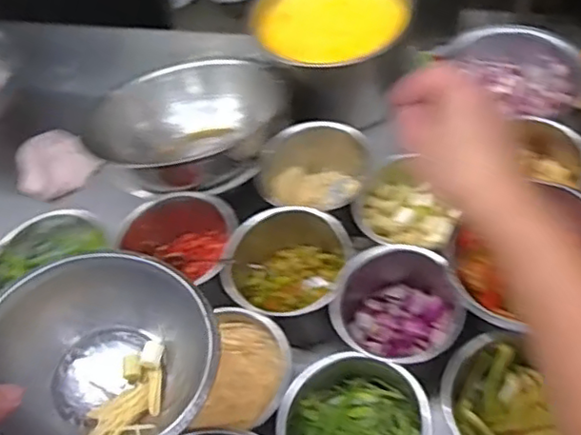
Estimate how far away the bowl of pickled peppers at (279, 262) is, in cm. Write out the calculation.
Endpoints: (225, 254), (352, 254)
True size ≈ 13.1 cm
Size in pixels = 352 - 225 = 127 px
Focal length ≈ 610 px
Distance from the camera = focal length × true size / size in pixels = 610 × 13.1 / 127 = 62.9 cm
